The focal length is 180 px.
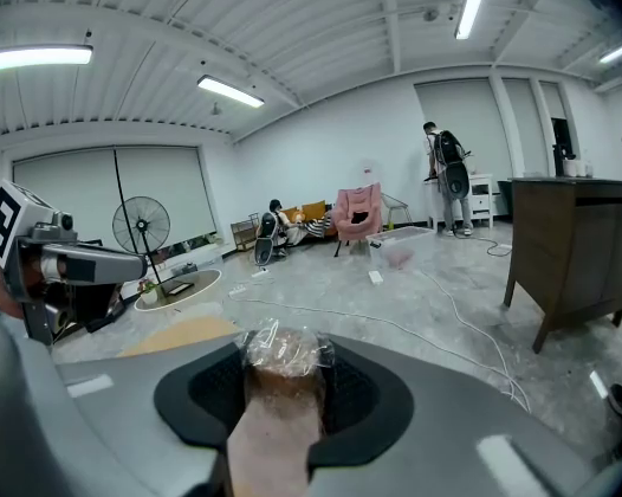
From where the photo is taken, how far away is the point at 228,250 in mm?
3906

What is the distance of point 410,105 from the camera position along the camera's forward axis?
2504 millimetres

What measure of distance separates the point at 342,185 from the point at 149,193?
12.143 ft

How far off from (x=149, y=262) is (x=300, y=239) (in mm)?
2797

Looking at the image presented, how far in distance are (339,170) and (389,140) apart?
1.066 metres

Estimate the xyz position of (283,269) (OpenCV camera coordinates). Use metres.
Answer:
(-0.373, 0.281, 2.386)

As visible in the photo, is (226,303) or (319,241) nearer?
(226,303)

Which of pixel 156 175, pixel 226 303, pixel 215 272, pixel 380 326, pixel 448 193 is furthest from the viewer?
pixel 156 175

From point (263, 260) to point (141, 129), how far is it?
3.296m

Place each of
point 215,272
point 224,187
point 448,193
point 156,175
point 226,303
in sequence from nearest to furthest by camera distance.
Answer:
point 215,272 < point 226,303 < point 448,193 < point 156,175 < point 224,187

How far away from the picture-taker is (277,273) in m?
2.235

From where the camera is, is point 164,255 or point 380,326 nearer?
point 380,326

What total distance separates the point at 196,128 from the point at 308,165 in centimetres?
261.0

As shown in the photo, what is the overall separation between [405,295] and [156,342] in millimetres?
1512

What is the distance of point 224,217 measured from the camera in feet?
12.524

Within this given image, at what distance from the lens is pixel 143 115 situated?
181.4cm

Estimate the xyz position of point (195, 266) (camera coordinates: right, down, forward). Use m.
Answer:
(-1.853, 0.295, 2.525)

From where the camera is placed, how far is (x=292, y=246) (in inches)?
138.82

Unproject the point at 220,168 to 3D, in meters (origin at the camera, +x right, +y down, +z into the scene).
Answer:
(-2.079, -1.903, 3.678)

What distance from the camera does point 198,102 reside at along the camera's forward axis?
2.202m

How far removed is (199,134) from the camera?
10.155 feet

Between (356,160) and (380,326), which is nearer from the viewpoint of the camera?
(380,326)

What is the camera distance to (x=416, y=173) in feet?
9.294
